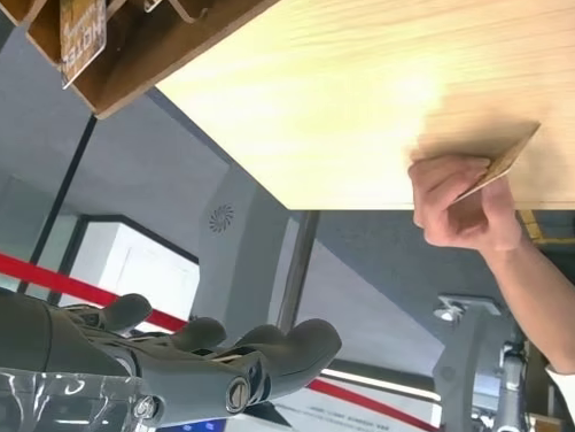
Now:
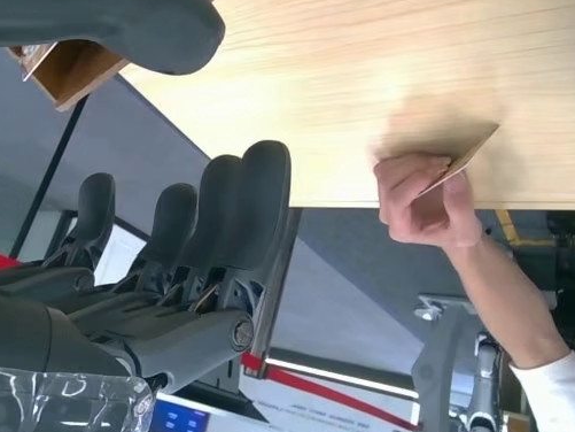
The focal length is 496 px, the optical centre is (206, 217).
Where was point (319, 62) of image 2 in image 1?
[356, 62]
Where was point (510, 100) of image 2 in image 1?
[556, 98]
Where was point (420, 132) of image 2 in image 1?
[459, 132]
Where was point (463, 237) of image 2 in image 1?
[502, 240]
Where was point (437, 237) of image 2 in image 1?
[475, 240]
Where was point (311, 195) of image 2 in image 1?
[337, 198]
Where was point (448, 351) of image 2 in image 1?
[470, 352]
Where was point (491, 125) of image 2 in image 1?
[533, 125]
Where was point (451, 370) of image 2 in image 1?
[474, 372]
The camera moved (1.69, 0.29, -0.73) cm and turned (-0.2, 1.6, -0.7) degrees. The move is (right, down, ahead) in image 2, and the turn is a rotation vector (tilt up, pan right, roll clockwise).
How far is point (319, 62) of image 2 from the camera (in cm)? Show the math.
Same point in image 1: (356, 62)
Lens distortion: small
With the camera's turn undone = (356, 62) rotated by (0.2, -1.6, 0.7) degrees = (343, 63)
Parallax in x = 343 - 319 = 24 px
Pixels from centre = 343 - 206 = 137 px
Depth = (focal length × move right - pixels from centre × move ahead) / parallax = (496 × 1.69 - 137 × (-0.73)) / 24 = (838.24 - (-100.01)) / 24 = 938.25 / 24 = 39.1 cm
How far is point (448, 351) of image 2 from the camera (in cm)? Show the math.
Same point in image 1: (470, 352)
Lens distortion: small
With the camera's turn undone = (470, 352) rotated by (0.2, -1.6, 0.7) degrees = (451, 351)
Parallax in x = 451 - 448 = 3 px, too small to triangulate
Estimated depth ≈ 331.7 cm
